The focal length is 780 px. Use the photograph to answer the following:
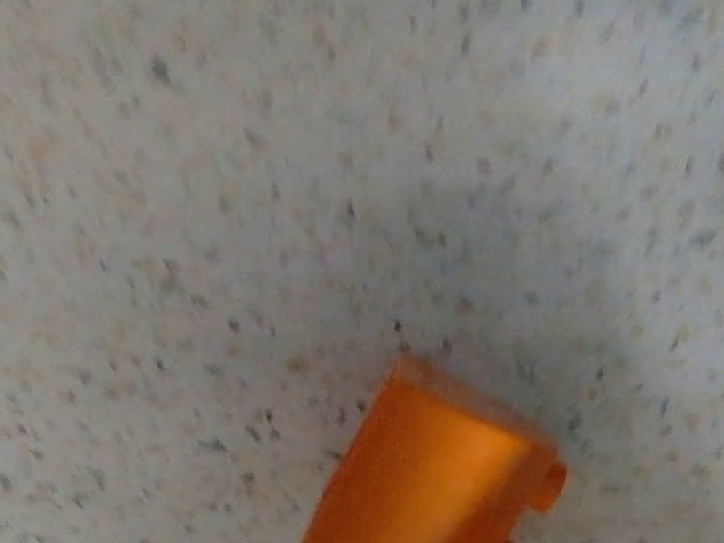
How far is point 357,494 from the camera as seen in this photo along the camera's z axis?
11.0 cm

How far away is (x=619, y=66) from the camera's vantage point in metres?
0.134

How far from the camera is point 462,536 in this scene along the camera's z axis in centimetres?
11.4

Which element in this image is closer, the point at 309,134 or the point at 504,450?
the point at 504,450

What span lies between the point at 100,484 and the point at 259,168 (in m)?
0.067

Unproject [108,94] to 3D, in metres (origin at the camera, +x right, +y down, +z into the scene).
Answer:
(-0.046, -0.032, 0.141)

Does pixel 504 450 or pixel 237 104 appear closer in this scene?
pixel 504 450

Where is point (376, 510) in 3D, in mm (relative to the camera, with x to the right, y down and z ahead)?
(2, 34, 110)

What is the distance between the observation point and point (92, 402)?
0.472 feet

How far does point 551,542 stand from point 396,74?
8.7cm

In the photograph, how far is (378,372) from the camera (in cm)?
13.9

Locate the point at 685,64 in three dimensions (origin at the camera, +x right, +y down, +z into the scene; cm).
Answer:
(5.4, -3.5, 13.3)

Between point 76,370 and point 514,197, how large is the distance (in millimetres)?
86

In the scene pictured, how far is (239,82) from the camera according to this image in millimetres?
139

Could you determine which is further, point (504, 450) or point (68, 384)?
point (68, 384)

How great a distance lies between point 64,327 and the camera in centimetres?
14.4

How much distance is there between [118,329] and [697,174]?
0.106 m

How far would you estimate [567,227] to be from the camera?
0.135m

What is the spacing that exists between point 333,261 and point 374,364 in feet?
0.065

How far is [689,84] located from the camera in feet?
0.435

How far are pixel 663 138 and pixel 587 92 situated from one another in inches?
0.59
